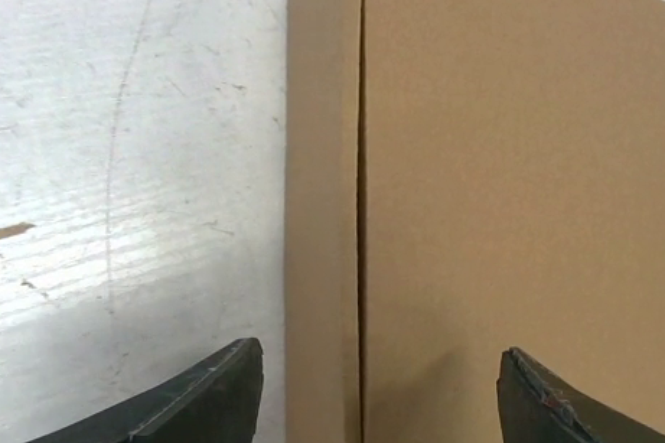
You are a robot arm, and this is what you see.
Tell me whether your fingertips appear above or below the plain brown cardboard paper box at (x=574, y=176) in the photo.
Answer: below
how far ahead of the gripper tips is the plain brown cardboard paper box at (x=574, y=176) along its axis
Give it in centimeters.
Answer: 8.1cm
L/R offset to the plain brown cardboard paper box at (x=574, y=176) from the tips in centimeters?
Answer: 6.8cm right
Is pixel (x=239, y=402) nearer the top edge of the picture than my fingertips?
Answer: no
